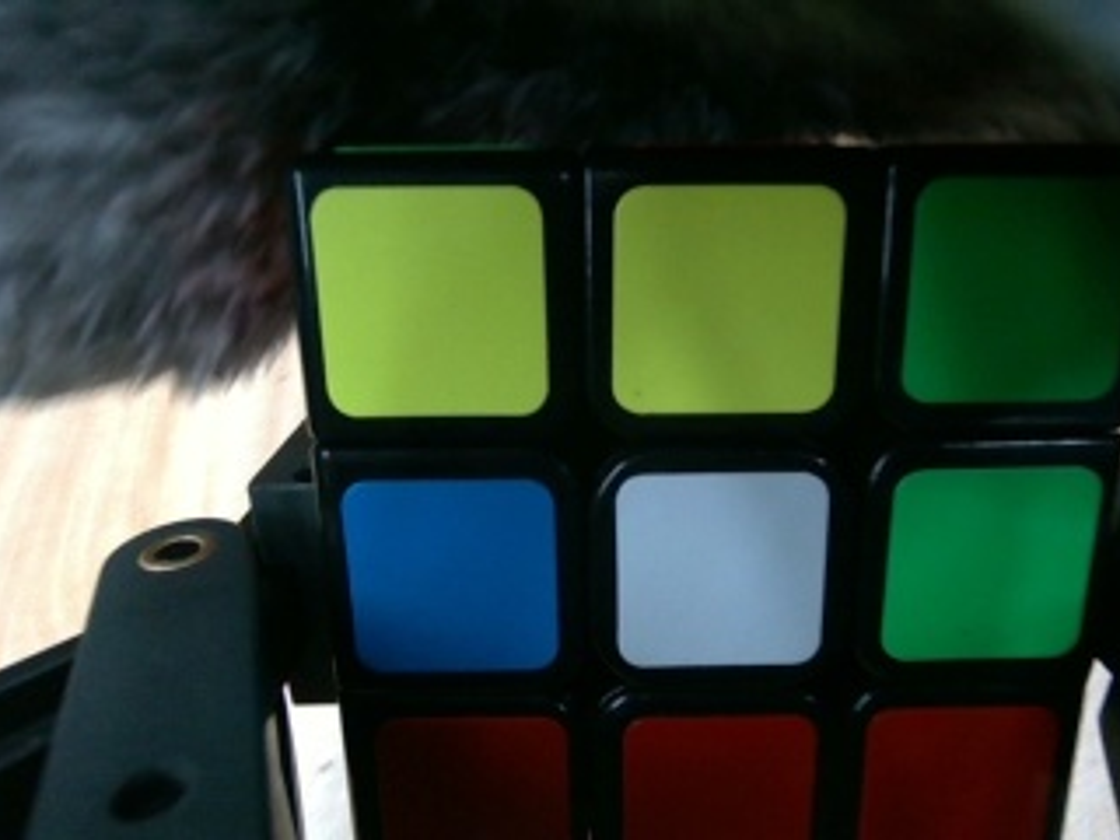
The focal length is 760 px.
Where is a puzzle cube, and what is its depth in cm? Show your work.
Pixel: (719, 474)
Edges: (320, 493), (1111, 493)
Size in pixels = 1111 - 320 = 791 px
Actual size: about 6.8 cm
Distance from the camera = focal length * actual size / size in pixels = 760 * 6.8 / 791 = 6.5 cm
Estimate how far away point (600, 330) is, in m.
0.062
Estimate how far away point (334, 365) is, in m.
0.063
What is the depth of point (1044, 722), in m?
0.069
